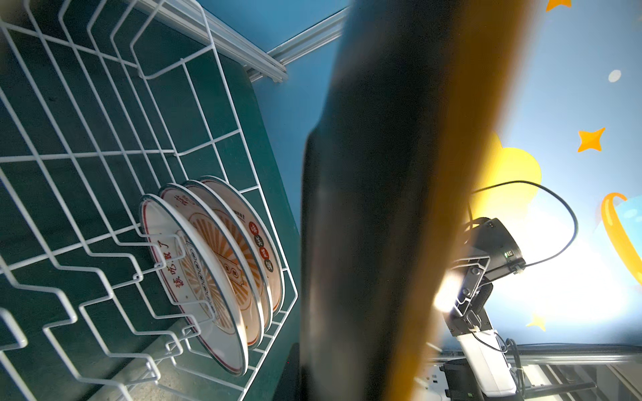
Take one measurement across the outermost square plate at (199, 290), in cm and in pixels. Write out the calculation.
Real size ~ 18.0 cm
Opposite edges: (144, 194), (246, 369)
Apparent size = sqrt((246 - 144)**2 + (369 - 194)**2) = 203 px
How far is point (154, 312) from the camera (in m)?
0.278
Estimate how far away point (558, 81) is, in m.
0.517
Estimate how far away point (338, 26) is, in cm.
55.8
